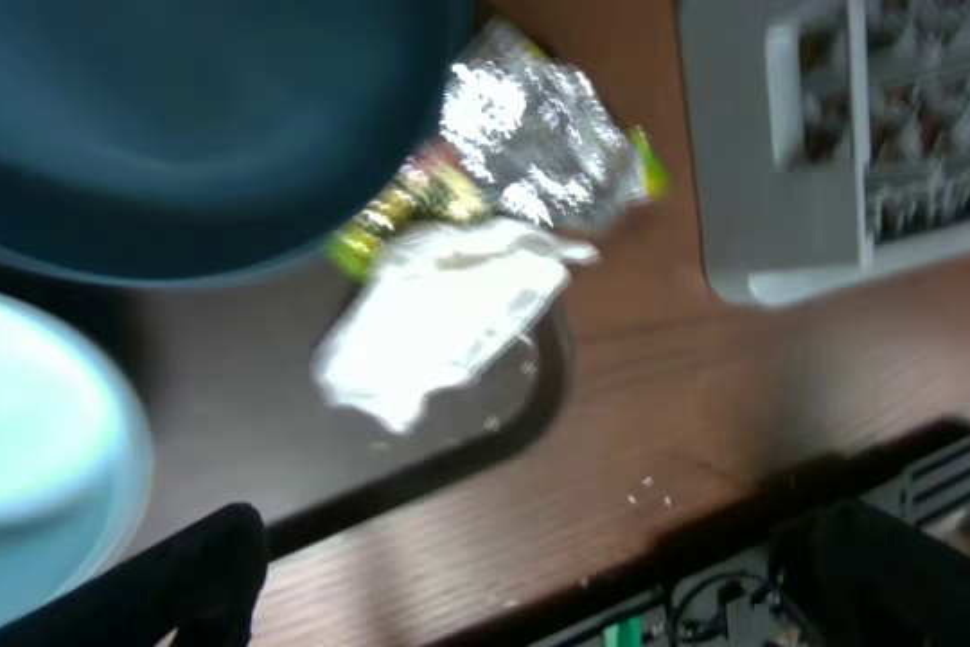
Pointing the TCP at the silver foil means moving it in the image up.
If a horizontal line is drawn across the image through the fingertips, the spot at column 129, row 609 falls below it.
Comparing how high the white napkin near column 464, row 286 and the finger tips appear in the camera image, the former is higher.
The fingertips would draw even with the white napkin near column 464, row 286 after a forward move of 0.18 m.
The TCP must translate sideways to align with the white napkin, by 0.04 m left.
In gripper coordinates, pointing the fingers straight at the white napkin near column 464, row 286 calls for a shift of 0.04 m left and 0.03 m down.
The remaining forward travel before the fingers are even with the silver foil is 0.19 m.
